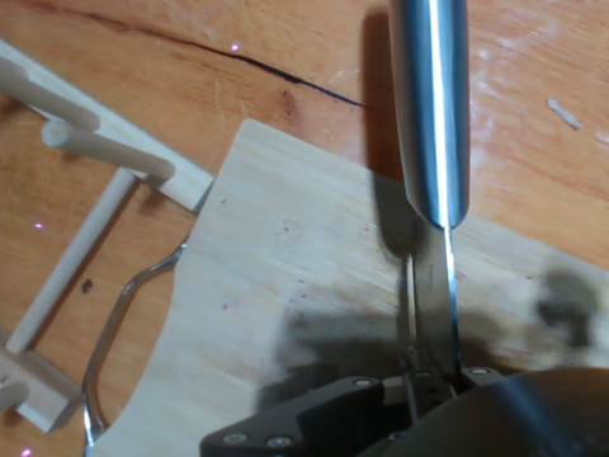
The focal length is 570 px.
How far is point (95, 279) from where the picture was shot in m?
0.292

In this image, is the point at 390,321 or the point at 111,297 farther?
the point at 111,297

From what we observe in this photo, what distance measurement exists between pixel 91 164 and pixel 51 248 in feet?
0.153

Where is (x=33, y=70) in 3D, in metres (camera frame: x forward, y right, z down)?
(0.293, -0.134, -0.078)

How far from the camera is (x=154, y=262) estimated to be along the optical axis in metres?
0.289

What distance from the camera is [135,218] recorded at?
29.2cm

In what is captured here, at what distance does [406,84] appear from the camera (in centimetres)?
17.6

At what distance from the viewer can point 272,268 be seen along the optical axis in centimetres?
26.4

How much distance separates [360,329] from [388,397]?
12.2cm

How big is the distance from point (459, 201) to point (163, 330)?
15.8 centimetres

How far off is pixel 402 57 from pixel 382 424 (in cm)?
10.8

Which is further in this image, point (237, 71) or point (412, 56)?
point (237, 71)

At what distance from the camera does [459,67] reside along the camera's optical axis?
0.565 feet

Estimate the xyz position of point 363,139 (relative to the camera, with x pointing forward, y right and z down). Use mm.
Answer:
(281, 29, -44)

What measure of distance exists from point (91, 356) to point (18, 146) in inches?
4.42

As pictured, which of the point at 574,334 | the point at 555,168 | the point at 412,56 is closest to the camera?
the point at 412,56

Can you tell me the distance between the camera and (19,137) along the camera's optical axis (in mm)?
300

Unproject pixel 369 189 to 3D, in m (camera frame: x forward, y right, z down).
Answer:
(0.262, 0.030, -0.018)

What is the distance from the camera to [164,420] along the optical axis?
27.0cm

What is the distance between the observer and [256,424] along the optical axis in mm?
113

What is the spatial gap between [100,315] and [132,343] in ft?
0.070

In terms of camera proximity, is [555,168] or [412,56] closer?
[412,56]

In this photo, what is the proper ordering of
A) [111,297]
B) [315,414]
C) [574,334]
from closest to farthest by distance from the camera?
[315,414] < [574,334] < [111,297]
